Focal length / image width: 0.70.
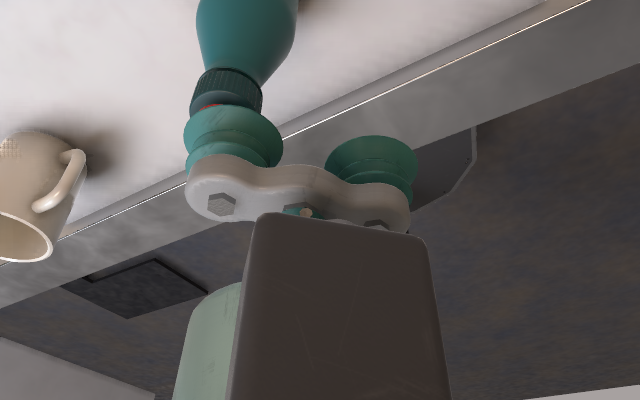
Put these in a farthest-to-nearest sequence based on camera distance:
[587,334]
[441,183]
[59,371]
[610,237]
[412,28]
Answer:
1. [59,371]
2. [587,334]
3. [610,237]
4. [441,183]
5. [412,28]

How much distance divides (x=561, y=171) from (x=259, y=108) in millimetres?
1717

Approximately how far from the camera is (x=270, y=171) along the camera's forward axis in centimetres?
13.4

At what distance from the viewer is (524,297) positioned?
2.409m

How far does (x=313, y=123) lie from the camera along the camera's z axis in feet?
1.239

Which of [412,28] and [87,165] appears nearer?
[412,28]

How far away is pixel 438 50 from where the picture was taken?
34.4cm

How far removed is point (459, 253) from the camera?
2.098 meters

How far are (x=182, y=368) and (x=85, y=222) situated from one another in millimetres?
472

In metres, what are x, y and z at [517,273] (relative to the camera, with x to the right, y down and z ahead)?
(0.977, 0.364, 2.223)

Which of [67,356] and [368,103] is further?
[67,356]

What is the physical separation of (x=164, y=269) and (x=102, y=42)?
1.990 m

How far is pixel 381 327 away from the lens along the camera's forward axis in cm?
6.8

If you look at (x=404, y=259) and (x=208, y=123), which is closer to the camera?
(x=404, y=259)

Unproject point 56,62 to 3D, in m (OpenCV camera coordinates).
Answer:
(-0.211, -0.110, 0.359)

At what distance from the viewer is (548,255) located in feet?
6.874

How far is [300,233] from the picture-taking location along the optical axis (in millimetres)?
75

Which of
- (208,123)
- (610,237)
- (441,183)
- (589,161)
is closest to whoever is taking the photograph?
(208,123)

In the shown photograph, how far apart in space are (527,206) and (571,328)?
131.8 centimetres

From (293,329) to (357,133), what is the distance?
330 mm

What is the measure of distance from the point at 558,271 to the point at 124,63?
231.5 centimetres

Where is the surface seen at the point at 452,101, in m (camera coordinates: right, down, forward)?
(0.105, -0.078, 0.356)

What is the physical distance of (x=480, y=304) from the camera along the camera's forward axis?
248.1 cm
